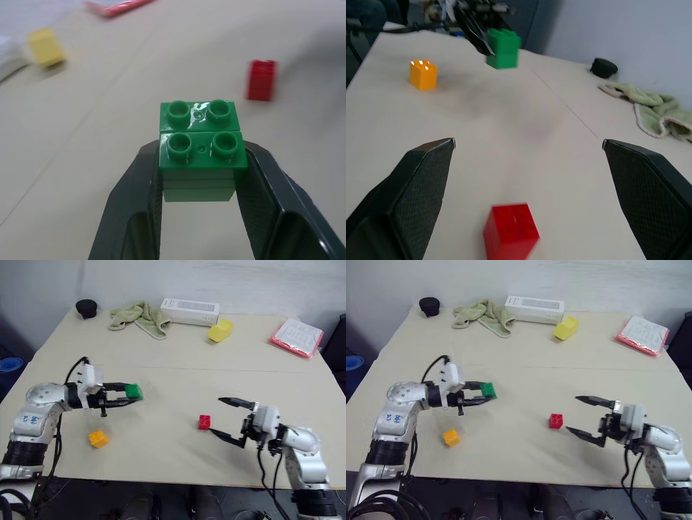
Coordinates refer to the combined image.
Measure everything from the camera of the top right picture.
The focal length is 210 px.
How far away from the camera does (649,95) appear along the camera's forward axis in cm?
72.2

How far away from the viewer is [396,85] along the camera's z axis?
344mm

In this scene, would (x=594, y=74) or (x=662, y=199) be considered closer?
(x=662, y=199)

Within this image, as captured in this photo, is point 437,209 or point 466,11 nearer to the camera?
point 437,209

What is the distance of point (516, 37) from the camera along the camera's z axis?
0.959ft

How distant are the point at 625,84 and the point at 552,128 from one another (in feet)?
1.479

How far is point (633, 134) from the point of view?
1.522 ft

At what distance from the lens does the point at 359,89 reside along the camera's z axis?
0.306m

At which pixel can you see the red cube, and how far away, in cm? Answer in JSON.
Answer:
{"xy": [510, 231], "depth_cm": 15.5}

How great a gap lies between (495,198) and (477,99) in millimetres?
210

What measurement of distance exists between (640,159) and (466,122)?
26.7 centimetres

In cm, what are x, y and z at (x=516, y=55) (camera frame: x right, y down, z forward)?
(0.1, -10.3, 30.8)

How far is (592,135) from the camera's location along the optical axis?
400 mm

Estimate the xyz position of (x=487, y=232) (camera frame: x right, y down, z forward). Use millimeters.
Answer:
(-23, 85, 172)

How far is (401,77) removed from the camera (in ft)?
1.219

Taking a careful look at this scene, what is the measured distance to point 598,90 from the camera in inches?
26.34

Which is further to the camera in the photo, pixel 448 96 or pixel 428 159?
pixel 448 96

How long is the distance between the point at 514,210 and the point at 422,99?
0.242 meters
